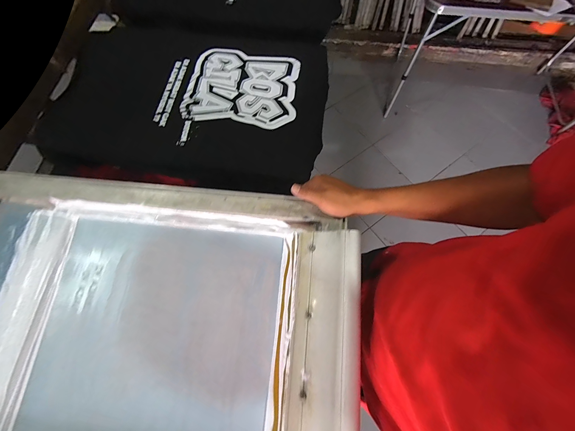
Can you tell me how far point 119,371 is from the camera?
0.38 m

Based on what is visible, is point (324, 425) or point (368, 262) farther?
point (368, 262)

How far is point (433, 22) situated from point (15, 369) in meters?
1.68

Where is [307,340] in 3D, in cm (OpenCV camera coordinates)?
(2.8, 17.5, 35.8)

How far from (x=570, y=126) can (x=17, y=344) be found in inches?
101.71

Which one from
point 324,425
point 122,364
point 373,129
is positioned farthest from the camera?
point 373,129

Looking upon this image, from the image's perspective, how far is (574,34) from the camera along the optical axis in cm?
169.5

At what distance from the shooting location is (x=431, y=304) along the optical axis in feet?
0.95

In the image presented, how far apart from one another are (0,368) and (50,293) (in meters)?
0.12

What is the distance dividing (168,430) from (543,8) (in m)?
1.80

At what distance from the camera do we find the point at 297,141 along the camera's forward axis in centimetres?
58.9

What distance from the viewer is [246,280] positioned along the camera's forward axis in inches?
16.73

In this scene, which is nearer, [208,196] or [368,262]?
[208,196]

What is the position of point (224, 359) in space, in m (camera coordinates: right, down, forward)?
(-0.095, 0.218, 0.386)

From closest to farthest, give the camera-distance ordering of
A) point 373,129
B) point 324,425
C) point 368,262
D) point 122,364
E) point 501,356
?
point 501,356 < point 324,425 < point 122,364 < point 368,262 < point 373,129

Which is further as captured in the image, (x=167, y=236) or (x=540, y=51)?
(x=540, y=51)

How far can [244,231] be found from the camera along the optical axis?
446 mm

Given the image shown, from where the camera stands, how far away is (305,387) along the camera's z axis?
33.9cm

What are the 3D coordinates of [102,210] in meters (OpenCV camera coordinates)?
(-0.331, -0.010, 0.457)

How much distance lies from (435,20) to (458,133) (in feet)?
2.83

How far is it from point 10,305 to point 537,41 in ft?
9.35

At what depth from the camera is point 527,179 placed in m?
0.31

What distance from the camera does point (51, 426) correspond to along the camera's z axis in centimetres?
35.6
